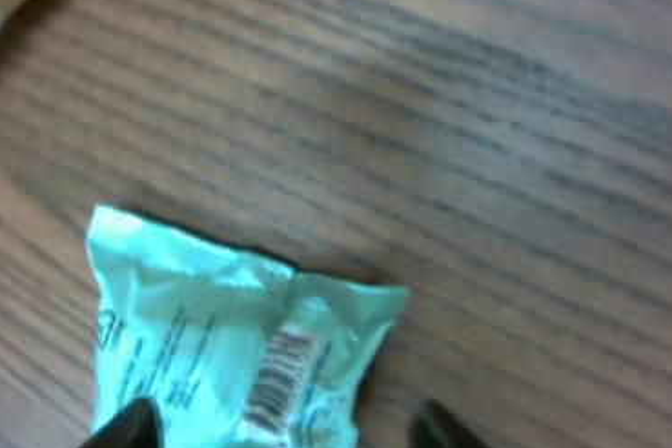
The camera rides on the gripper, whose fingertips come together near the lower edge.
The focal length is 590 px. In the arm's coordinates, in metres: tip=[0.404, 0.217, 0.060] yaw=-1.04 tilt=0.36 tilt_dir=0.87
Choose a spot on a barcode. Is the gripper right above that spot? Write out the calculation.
Barcode: pixel (290, 356)
Spot straight below the gripper: (307, 341)
Error right in the image ≈ -0.004 m
Error up in the image ≈ -0.003 m
Image right, in the arm's axes = (cos(yaw), sin(yaw)) = (cos(-1.04), sin(-1.04)) = (0.506, -0.862)
Image up, in the arm's axes = (-sin(yaw), cos(yaw)) = (0.862, 0.506)
Move = error right × image right + error up × image up = -0.004 × (0.506, -0.862) + (-0.003) × (0.862, 0.506) = (-0.005, 0.002) m
Goal = tip + move = (0.404, 0.217) + (-0.005, 0.002) = (0.399, 0.219) m
Length of the move = √((-0.005)² + 0.002²) = 0.005 m
Lined up (within 0.02 m)? 0.005 < 0.02, so yes
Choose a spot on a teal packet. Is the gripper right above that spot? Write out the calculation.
Teal packet: pixel (241, 337)
Spot straight below the gripper: (307, 341)
Error right in the image ≈ -0.016 m
Error up in the image ≈ 0.000 m
Image right, in the arm's axes = (cos(yaw), sin(yaw)) = (cos(-1.04), sin(-1.04)) = (0.506, -0.862)
Image up, in the arm's axes = (-sin(yaw), cos(yaw)) = (0.862, 0.506)
Move = error right × image right + error up × image up = -0.016 × (0.506, -0.862) + 0.000 × (0.862, 0.506) = (-0.008, 0.014) m
Goal = tip + move = (0.404, 0.217) + (-0.008, 0.014) = (0.396, 0.231) m
Length of the move = √((-0.008)² + 0.014²) = 0.016 m
Lined up (within 0.02 m)? 0.016 < 0.02, so yes
